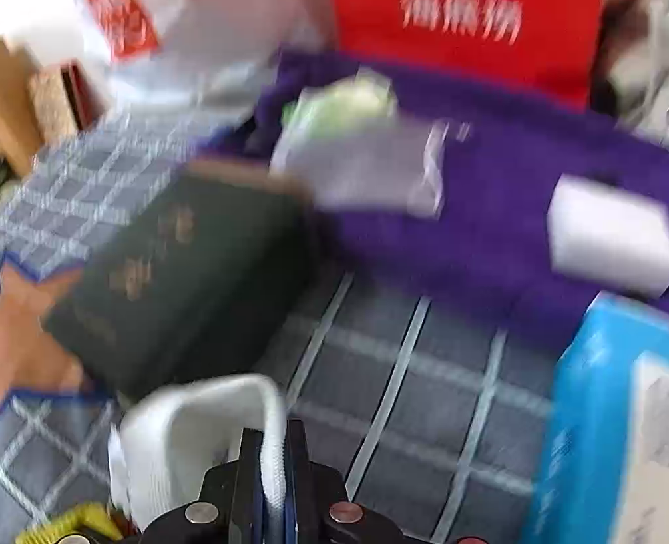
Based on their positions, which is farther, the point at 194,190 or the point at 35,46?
the point at 35,46

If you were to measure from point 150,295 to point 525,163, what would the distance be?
26.4 centimetres

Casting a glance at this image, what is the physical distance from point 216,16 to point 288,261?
242 mm

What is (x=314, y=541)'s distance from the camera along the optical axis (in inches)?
2.55

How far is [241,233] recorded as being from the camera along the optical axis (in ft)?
0.54

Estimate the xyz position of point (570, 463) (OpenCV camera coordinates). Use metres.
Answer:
(0.085, 0.061, 0.114)

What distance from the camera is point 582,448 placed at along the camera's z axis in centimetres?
10.8

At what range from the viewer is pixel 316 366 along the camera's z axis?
191mm

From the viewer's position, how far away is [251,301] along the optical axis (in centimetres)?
17.1

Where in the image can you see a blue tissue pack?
[646, 459]

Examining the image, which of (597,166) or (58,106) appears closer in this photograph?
(597,166)

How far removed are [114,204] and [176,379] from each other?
213 millimetres

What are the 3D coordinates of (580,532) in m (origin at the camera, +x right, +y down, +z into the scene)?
(0.078, 0.072, 0.088)

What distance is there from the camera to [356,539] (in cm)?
6.4

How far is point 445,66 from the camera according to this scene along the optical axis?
31.5 centimetres

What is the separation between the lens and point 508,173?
267 mm

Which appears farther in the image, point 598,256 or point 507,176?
point 507,176

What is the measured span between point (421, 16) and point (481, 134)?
0.11 m
